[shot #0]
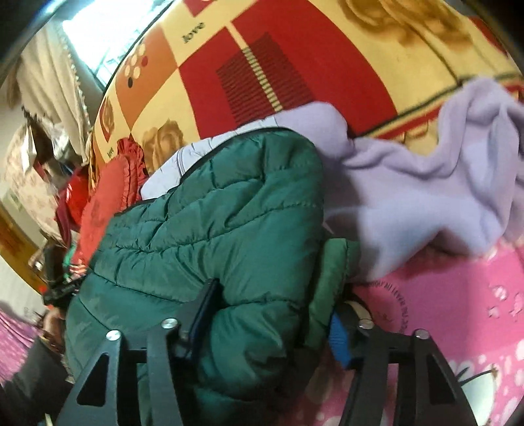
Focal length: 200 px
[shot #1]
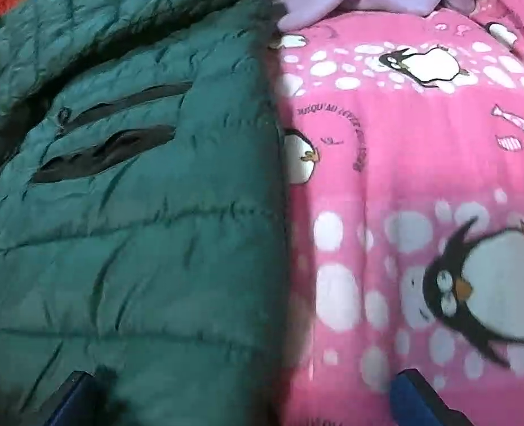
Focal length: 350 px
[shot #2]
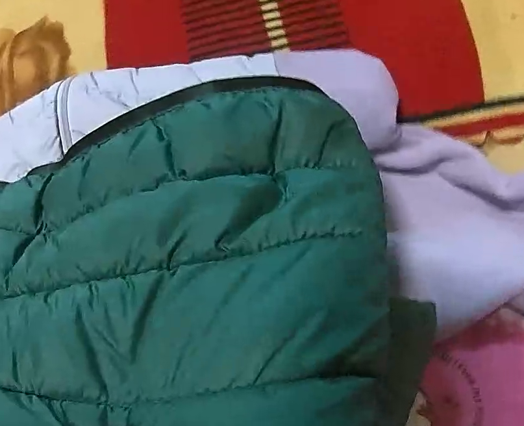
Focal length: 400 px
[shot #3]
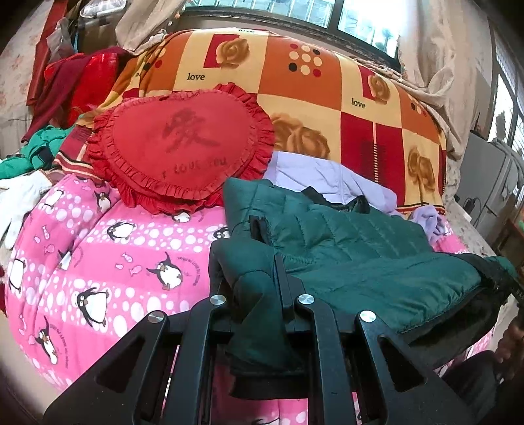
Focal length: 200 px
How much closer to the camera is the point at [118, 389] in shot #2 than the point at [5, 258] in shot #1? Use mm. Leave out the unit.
30
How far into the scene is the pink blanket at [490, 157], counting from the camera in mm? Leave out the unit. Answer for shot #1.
125
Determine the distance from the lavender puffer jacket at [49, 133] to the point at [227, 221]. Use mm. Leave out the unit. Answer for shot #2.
227
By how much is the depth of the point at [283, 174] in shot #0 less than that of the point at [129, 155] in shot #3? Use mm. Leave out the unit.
190
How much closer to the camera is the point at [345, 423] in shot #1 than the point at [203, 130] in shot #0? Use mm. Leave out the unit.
201
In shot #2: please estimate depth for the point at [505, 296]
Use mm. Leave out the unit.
166
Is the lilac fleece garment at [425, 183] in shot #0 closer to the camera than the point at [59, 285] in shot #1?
no
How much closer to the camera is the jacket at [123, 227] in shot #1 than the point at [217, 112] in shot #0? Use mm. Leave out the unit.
149
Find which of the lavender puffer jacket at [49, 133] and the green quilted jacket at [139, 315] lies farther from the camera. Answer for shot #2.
lavender puffer jacket
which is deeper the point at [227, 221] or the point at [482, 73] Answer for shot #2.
point at [482, 73]
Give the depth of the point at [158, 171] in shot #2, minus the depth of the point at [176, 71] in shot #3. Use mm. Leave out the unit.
-305
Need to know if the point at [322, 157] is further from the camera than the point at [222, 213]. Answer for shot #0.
yes
